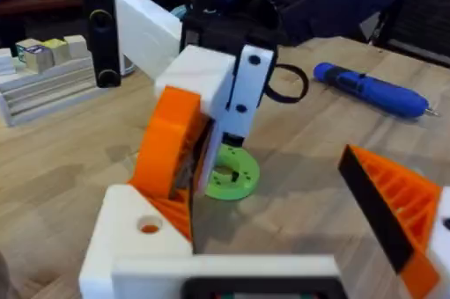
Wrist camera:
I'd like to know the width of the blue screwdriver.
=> 43 millimetres
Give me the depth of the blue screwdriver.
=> 547 millimetres
